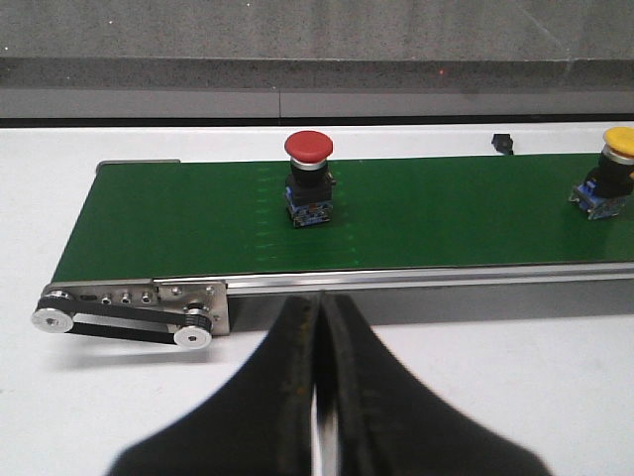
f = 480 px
Estimate depth: the point at (583, 387). (Unit: mm)
Answer:
Roughly 382 mm.
What is the depth value of the point at (509, 166)? (Unit: mm)
Answer:
Roughly 484 mm.
Need depth of the point at (174, 59) from the camera. (Unit: mm)
Answer:
Roughly 591 mm.
Which of these is closer to the viewer: the point at (171, 388) or the point at (180, 442)?
Answer:
The point at (180, 442).
What's the distance from my viewpoint to the point at (249, 239)? (Unit: mm)
Answer:
Roughly 399 mm.
